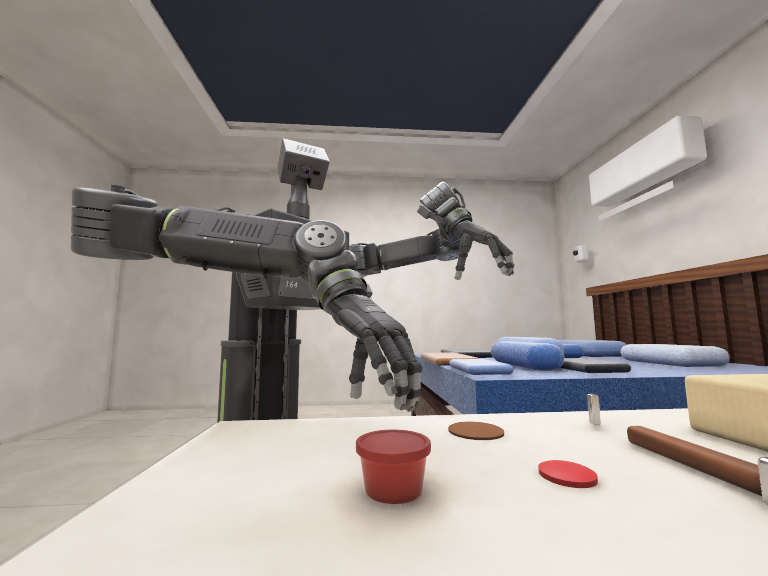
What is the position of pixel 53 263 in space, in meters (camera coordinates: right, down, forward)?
(-3.179, -0.236, 3.191)

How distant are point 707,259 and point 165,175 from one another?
5778 millimetres

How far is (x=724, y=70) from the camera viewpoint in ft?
8.318

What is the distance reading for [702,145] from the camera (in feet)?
8.249

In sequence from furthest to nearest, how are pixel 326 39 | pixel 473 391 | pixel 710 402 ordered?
pixel 326 39 → pixel 473 391 → pixel 710 402

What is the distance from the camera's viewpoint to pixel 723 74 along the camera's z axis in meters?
2.542

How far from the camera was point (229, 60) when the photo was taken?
256.1 cm

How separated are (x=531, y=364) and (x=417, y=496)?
172.1 cm

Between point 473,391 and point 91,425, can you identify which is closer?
point 473,391

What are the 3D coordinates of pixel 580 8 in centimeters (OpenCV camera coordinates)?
(128.1, -182.2, 216.3)

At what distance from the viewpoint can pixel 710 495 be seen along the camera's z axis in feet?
1.102

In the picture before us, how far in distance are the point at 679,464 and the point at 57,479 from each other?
10.097ft

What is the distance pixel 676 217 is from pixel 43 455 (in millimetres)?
5454

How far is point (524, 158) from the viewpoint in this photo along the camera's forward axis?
4.082 metres

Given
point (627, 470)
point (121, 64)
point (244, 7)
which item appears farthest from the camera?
point (121, 64)

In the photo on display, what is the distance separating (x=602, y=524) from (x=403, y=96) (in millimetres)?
3294

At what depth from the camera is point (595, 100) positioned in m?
3.056

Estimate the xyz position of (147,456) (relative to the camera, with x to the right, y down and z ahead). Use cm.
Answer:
(-174.2, 124.1, 244.3)

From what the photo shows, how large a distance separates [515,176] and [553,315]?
1.963 meters

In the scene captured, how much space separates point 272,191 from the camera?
4372 millimetres

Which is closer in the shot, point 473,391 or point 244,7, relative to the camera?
point 473,391

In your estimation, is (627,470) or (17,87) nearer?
(627,470)

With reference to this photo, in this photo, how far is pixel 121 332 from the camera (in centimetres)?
399.7
